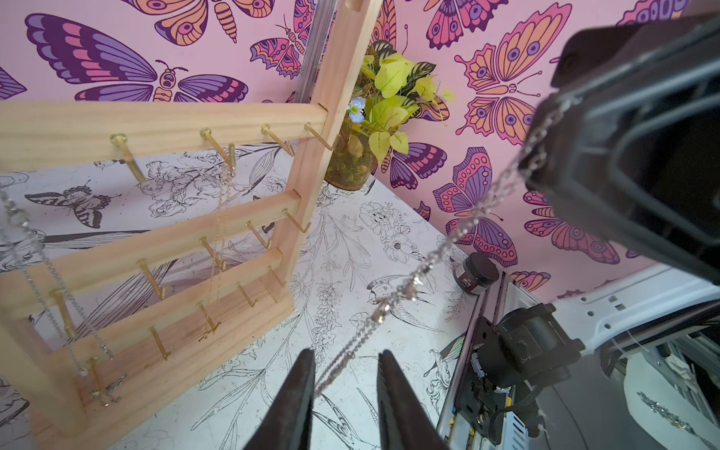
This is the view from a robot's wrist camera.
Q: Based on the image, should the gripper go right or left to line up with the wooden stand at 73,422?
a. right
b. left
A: b
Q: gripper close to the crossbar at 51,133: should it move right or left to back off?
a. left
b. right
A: b
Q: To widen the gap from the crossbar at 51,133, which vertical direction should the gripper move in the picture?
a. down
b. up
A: a
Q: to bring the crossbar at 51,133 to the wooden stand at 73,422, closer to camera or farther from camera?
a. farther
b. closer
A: a
